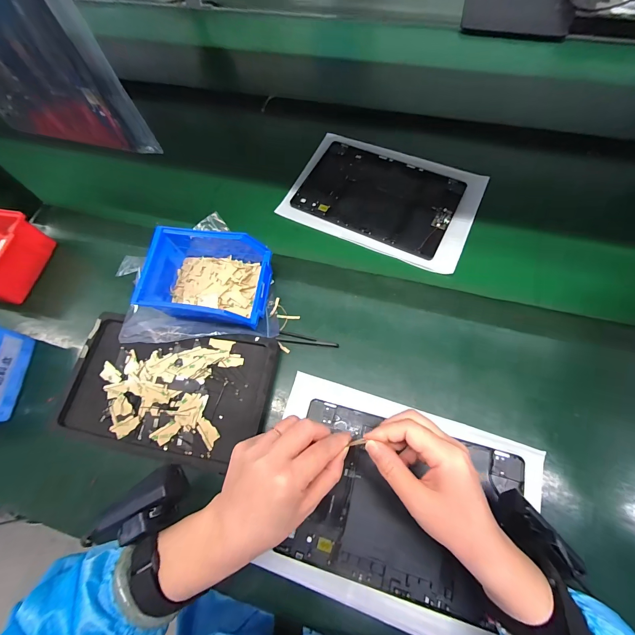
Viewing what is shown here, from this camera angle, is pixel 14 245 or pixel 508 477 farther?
pixel 14 245

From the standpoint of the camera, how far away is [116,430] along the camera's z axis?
36.4 centimetres

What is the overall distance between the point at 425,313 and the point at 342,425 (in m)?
0.179

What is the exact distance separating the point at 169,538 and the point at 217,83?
1.142 m

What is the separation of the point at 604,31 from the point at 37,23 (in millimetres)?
953

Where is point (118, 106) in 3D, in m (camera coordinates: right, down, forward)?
(-0.184, -0.194, 0.280)

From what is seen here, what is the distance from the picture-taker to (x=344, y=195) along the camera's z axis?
48.9 centimetres

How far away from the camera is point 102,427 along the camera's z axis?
36.8cm

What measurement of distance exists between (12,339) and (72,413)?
0.155 m

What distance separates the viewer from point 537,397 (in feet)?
1.142

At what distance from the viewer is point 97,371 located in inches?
15.84

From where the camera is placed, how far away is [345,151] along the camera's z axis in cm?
52.7

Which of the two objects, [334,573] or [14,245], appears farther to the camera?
[14,245]

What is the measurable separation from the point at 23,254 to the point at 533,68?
1090mm

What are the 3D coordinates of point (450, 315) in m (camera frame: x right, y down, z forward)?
(0.173, -0.002, 0.395)

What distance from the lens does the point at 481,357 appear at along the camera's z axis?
0.367 meters

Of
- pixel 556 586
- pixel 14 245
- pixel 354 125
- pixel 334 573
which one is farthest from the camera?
pixel 354 125

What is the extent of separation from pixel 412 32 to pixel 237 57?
0.516 m

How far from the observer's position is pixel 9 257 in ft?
1.469

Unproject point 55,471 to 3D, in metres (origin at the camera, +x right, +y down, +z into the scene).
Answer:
(-0.318, 0.187, 0.368)

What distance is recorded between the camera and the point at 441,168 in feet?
1.646

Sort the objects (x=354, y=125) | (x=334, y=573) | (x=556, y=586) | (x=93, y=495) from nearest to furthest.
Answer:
(x=556, y=586) → (x=334, y=573) → (x=93, y=495) → (x=354, y=125)

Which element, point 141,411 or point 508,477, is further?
point 141,411
